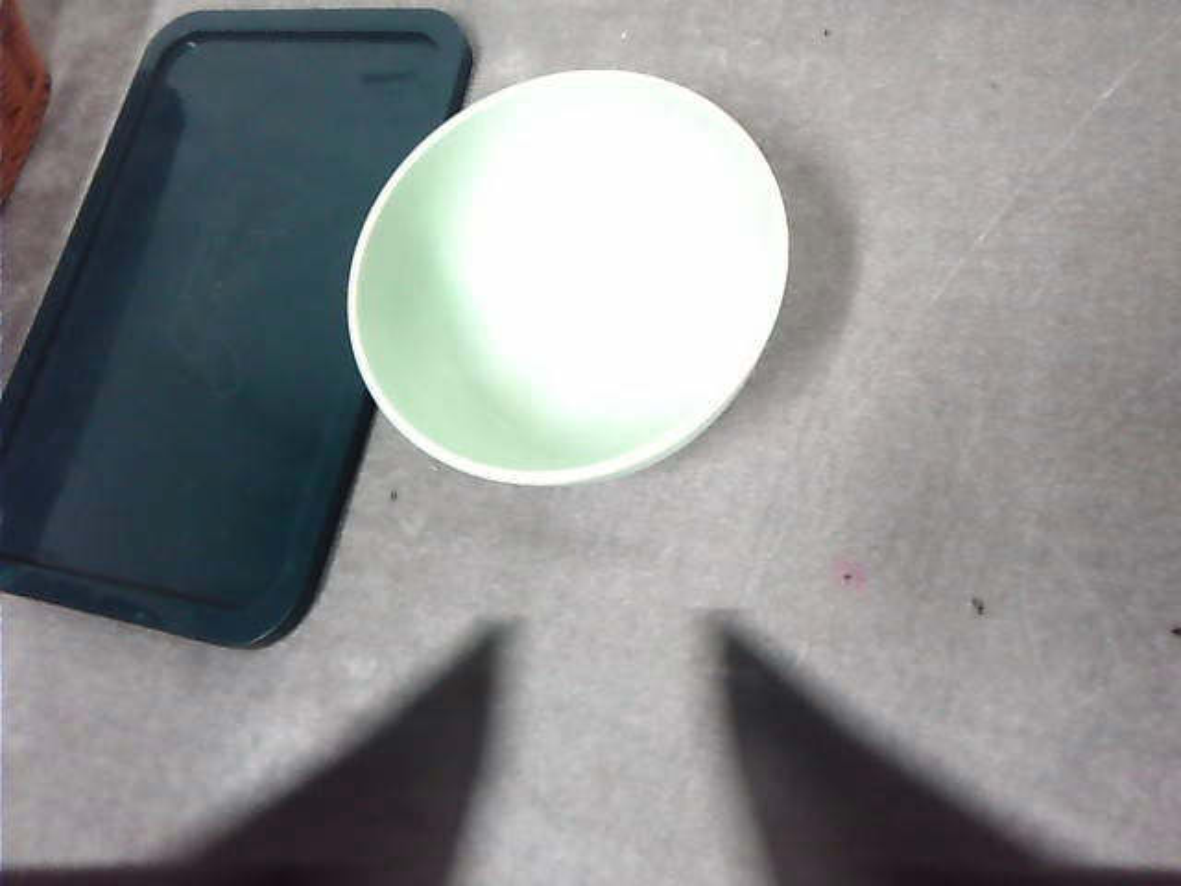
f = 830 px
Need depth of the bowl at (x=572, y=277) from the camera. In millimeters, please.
Looks like 315mm.
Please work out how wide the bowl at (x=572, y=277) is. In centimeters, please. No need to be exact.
roughly 14cm
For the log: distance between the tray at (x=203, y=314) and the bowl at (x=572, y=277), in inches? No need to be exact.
Close to 6in.
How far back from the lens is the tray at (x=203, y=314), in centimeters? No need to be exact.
It's 34cm away.
